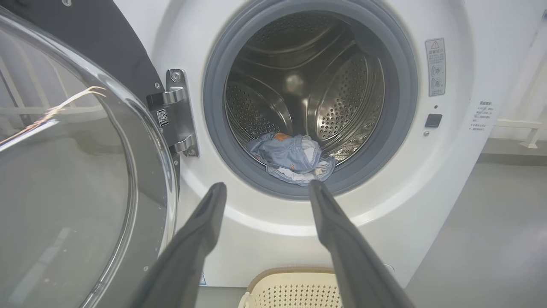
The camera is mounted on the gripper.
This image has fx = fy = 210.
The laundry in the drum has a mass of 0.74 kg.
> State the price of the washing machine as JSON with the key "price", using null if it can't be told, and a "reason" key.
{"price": null, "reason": "The price can't be told from the photo."}
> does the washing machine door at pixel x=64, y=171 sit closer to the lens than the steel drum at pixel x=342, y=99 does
yes
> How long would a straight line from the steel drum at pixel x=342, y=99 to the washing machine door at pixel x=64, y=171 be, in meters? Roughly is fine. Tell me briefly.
0.68 meters
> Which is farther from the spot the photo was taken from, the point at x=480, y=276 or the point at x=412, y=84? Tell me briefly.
Looks like the point at x=480, y=276.
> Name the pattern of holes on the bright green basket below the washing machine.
The basket is cream, not green; it has small holes in rows.
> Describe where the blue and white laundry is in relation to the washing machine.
The laundry is lying inside the washing machine's drum, near the front opening.
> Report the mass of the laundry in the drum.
0.74 kg
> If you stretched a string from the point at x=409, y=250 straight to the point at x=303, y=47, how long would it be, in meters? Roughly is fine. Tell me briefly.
Looks like 0.60 meters.
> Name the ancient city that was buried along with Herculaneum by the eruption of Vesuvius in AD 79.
Pompeii
